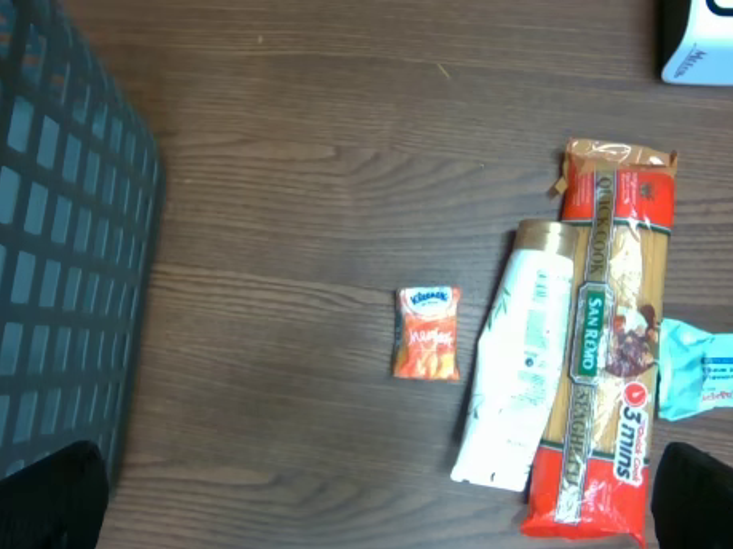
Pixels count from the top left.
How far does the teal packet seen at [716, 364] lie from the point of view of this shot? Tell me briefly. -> Its depth is about 406 millimeters.
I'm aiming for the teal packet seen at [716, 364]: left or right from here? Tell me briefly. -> Hmm, right.
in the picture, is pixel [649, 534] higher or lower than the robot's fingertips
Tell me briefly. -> In the picture, pixel [649, 534] appears lower than the robot's fingertips.
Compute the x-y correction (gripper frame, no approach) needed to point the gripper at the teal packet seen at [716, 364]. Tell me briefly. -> Move the gripper 272 millimeters right and 160 millimeters down.
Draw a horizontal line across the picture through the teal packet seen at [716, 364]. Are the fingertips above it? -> No.
